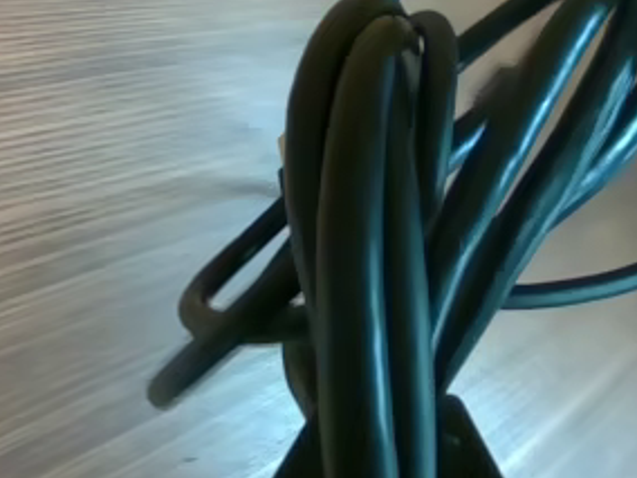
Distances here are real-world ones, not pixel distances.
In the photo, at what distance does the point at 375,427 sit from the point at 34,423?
22.9cm

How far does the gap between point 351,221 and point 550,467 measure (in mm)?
493

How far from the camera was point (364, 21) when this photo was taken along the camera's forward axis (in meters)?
0.09

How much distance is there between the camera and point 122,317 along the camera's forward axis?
0.927 ft

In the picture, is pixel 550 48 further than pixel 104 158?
No

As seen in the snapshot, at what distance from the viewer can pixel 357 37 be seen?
3.28 inches

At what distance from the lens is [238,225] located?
0.31 m

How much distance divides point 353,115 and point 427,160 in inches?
0.42

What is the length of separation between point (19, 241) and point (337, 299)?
8.33 inches

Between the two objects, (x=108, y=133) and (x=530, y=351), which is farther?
(x=530, y=351)

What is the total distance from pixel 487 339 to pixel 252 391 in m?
0.17

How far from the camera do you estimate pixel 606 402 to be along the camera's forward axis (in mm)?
559

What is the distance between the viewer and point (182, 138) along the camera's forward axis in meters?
0.29

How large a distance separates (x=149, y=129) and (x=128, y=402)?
10.4 centimetres

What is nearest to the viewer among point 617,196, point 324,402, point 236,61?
point 324,402

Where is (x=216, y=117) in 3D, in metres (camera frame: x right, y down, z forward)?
(-0.041, -0.050, 0.299)

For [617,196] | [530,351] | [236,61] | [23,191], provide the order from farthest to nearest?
[617,196] → [530,351] → [236,61] → [23,191]

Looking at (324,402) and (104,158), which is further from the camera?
(104,158)

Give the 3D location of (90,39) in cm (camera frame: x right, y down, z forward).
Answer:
(-8.0, -7.1, 26.1)

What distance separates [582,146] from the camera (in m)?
0.08

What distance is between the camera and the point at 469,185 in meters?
0.08

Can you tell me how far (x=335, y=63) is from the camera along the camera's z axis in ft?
0.27

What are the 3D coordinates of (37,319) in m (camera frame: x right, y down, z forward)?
(-0.095, 0.027, 0.262)
